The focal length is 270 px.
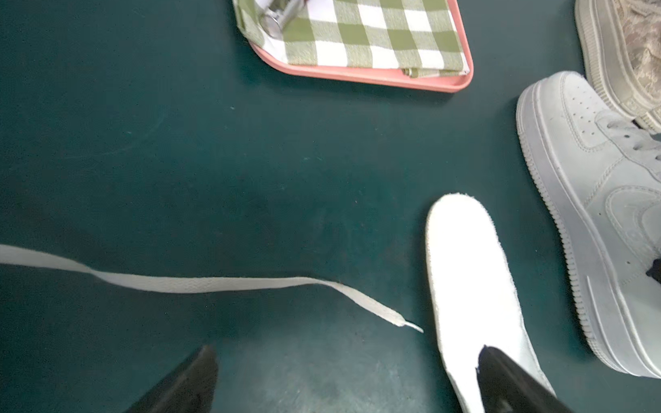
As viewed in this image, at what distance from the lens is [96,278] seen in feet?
0.496

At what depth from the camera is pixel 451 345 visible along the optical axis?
186mm

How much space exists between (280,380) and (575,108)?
344 millimetres

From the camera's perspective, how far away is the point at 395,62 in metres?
0.232

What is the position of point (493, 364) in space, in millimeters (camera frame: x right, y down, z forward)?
(54, 49, 84)

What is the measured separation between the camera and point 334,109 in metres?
0.220

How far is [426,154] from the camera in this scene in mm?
236

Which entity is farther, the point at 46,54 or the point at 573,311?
the point at 573,311

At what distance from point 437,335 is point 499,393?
0.376 feet

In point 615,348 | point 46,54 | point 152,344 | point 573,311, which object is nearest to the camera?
point 152,344

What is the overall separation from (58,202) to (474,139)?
310mm

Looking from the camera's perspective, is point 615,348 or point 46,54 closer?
point 46,54

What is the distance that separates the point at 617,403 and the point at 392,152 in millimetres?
300

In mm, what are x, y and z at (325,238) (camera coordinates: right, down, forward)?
(-3, 21, 191)

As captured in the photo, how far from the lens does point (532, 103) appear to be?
0.269 meters

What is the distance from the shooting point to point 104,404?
139 millimetres

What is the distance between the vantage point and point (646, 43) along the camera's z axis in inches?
11.98

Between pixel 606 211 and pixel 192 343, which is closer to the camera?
pixel 192 343

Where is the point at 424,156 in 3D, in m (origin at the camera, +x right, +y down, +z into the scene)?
(0.084, -0.042, 0.235)

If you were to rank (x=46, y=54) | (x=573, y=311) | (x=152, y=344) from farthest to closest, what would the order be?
1. (x=573, y=311)
2. (x=46, y=54)
3. (x=152, y=344)

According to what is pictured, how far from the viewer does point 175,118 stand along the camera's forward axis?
0.184m

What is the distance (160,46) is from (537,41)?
42.2 cm

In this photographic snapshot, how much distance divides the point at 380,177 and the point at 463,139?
103 mm
